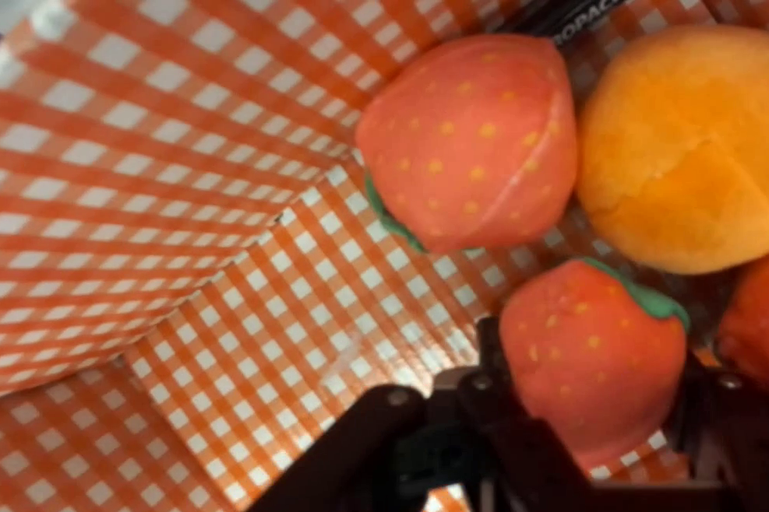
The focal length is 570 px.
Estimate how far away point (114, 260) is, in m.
0.135
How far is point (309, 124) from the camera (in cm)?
13.6
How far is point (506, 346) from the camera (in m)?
0.139
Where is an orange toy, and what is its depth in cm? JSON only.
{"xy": [714, 148], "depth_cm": 11.5}
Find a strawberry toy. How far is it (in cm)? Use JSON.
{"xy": [594, 334], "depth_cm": 12.8}
